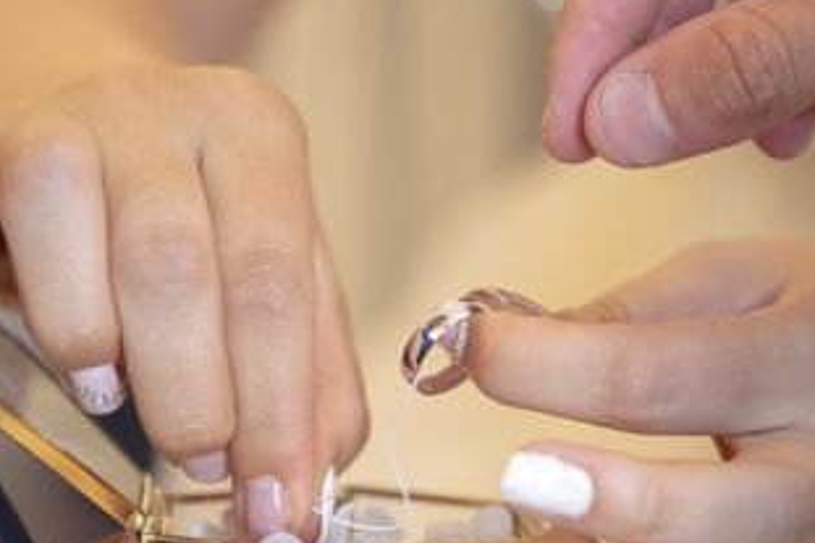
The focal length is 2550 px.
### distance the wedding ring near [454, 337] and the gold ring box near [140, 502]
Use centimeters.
5.7 centimeters

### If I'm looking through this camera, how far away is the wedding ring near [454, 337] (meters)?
0.406 meters

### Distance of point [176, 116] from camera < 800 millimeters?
yes

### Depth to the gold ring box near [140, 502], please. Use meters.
0.407 meters

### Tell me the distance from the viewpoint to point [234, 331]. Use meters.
0.405 meters

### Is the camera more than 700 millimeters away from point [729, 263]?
no

